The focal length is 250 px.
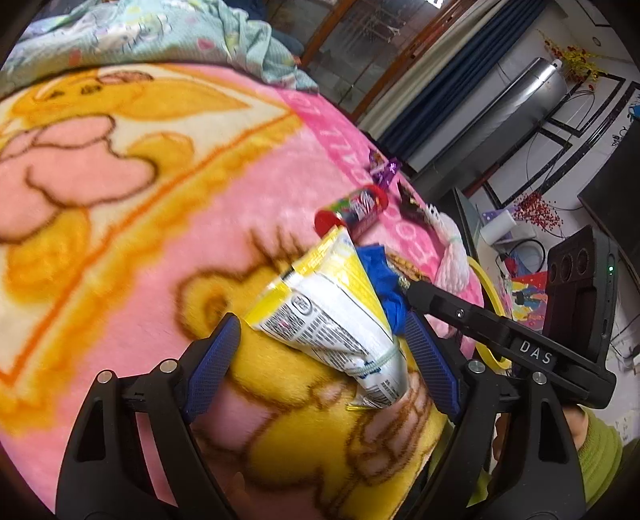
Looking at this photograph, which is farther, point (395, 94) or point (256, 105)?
point (395, 94)

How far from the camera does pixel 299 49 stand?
158.8 centimetres

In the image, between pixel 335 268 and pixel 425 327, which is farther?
pixel 335 268

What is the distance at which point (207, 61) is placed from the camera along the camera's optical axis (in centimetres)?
27.0

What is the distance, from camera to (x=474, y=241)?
0.900 meters

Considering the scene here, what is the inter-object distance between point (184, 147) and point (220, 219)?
79mm

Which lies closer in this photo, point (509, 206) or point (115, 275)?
point (115, 275)

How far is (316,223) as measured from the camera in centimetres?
18.5

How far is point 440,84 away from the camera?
141.6 centimetres

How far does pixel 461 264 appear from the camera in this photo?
229 millimetres

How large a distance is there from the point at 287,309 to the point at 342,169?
209 mm

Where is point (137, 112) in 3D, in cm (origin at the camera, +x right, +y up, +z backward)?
(-16.9, 13.1, -15.2)

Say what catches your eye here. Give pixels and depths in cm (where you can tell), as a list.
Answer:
- pink blanket [223,168]: 17.4 cm
- crumpled blue wrapper [381,280]: 15.1 cm
- yellow-rimmed bin [487,296]

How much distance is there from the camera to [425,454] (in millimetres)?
123

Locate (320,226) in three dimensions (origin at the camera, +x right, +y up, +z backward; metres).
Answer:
(0.001, 0.021, -0.185)

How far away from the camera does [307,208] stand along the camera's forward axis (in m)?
0.201

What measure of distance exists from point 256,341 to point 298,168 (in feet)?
0.550

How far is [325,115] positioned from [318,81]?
2.247 metres
